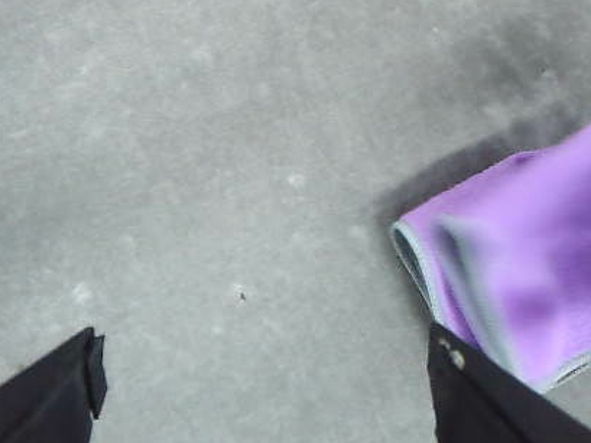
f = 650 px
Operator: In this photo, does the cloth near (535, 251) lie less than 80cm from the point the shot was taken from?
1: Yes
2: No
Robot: 1
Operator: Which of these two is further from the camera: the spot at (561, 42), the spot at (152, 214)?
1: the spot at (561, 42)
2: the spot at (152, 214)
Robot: 1
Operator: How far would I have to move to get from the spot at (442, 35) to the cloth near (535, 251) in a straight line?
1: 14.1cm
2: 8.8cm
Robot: 1
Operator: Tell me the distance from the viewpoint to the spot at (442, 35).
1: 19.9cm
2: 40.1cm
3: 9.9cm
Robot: 2
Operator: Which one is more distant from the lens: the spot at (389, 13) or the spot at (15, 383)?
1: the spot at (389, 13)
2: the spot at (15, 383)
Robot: 1
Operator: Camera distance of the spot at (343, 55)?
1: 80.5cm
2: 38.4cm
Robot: 2
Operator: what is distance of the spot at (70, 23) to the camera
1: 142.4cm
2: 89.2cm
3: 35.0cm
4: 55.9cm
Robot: 3
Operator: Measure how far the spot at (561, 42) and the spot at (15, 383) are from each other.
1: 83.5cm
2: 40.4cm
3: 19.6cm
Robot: 2
